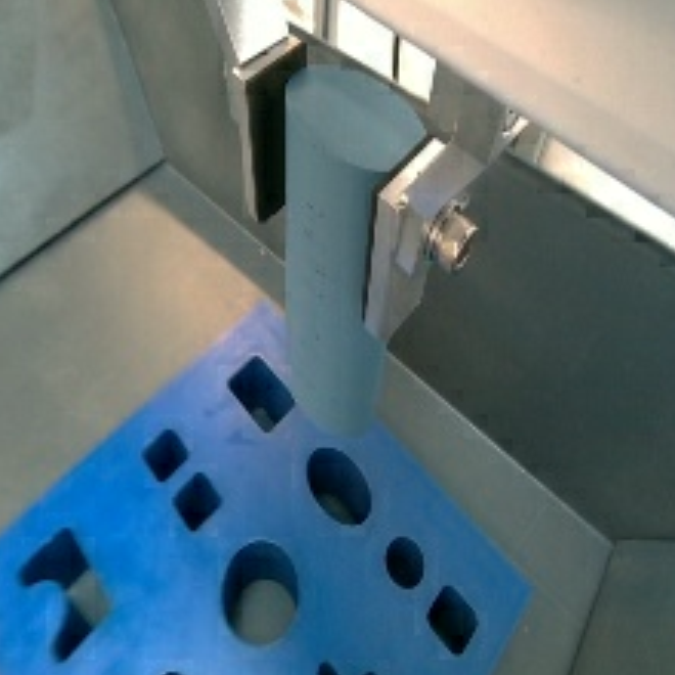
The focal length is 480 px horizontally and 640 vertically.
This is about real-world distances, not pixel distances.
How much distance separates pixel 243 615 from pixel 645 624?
0.24m

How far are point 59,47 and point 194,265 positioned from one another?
214 mm

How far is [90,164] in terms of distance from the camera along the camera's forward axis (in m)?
0.46

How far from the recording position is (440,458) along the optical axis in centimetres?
36.6

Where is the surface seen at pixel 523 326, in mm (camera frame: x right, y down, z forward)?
(126, -5, 335)

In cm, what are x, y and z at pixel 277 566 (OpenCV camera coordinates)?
(-3.7, 10.5, 28.9)

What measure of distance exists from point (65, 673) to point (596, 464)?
1.102ft

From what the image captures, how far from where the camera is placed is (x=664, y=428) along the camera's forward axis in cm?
30.1

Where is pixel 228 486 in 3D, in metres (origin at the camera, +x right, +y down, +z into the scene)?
(-0.066, 0.068, 0.287)

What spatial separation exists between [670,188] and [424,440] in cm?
31.9

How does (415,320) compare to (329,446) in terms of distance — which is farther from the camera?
(415,320)

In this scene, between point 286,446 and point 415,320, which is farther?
point 415,320

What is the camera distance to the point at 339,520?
0.33 metres

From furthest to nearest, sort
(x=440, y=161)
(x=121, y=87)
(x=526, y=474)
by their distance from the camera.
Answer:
(x=121, y=87), (x=526, y=474), (x=440, y=161)

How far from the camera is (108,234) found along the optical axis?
1.479 feet

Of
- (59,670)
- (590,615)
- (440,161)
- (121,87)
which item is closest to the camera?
(440,161)

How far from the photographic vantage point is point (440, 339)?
1.238 ft

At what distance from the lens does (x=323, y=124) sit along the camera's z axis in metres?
0.12

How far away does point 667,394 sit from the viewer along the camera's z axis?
0.963 feet

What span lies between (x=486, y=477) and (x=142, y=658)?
9.78 inches

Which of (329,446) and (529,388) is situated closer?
(329,446)

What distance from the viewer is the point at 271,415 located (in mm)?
363

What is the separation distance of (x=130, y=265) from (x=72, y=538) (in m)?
0.22
